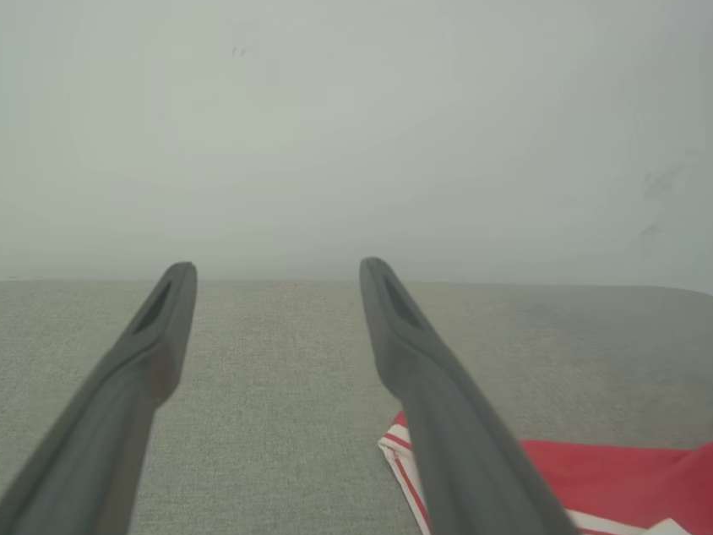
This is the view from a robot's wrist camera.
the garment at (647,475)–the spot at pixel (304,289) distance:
33 centimeters
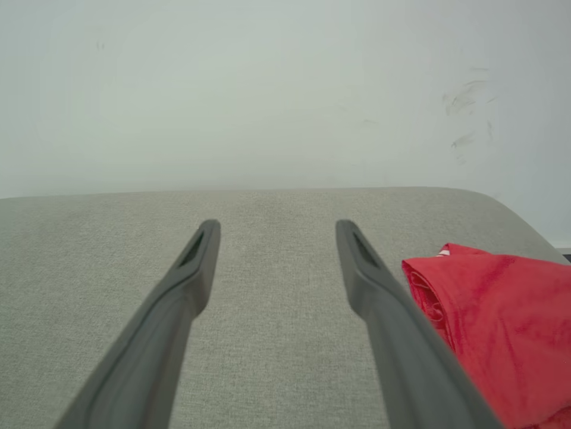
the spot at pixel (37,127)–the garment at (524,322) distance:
96 centimeters
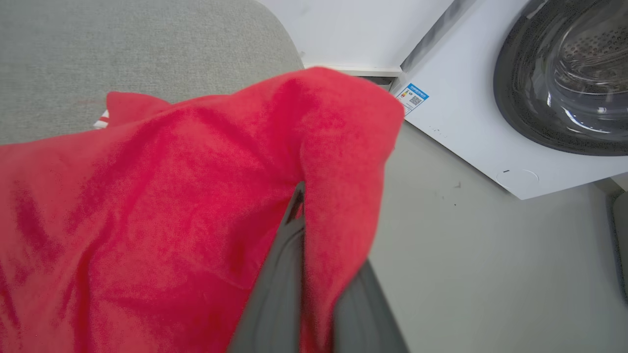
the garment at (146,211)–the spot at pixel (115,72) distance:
13 centimeters
